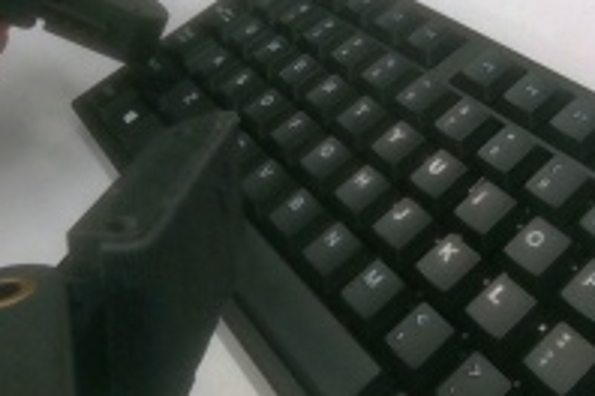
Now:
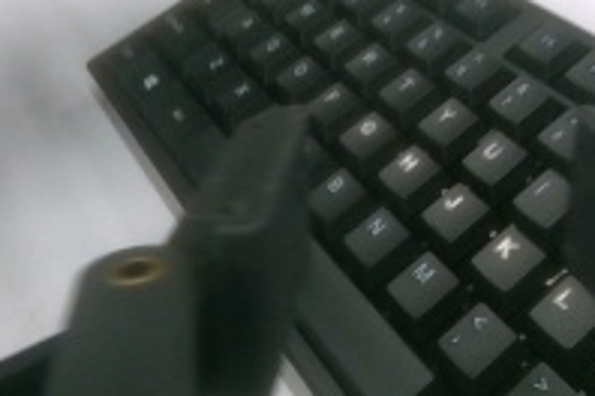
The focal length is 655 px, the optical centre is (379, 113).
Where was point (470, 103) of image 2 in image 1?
[418, 125]
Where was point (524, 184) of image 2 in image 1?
[465, 195]
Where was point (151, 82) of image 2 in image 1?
[130, 118]
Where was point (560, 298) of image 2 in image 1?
[493, 294]
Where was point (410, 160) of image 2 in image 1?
[363, 178]
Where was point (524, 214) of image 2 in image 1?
[463, 222]
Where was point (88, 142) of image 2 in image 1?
[74, 175]
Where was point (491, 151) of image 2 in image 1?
[435, 167]
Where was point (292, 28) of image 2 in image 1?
[260, 63]
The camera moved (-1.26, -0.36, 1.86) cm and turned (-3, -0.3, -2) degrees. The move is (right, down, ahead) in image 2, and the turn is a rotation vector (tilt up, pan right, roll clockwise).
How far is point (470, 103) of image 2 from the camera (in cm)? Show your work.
In image 1: (418, 125)
Lens distortion: small
With the camera's turn undone = (418, 125) rotated by (3, 0.3, 2) degrees = (422, 92)
Disparity in x = 422 - 470 = -48 px
Pixels from centre = 422 - 379 = 43 px
Depth = (focal length * move right - pixels from centre * move ahead) / disparity = (655 * (-1.26) - 43 * 1.86) / (-48) = (-825.3 - 79.98) / (-48) = -905.28 / (-48) = 18.9 cm
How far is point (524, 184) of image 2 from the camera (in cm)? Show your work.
In image 1: (465, 195)
Lens distortion: small
With the camera's turn undone = (465, 195) rotated by (3, 0.3, 2) degrees = (466, 163)
Disparity in x = 466 - 524 = -58 px
Pixels from centre = 466 - 379 = 87 px
Depth = (focal length * move right - pixels from centre * move ahead) / disparity = (655 * (-1.26) - 87 * 1.86) / (-58) = (-825.3 - 161.82) / (-58) = -987.12 / (-58) = 17.0 cm
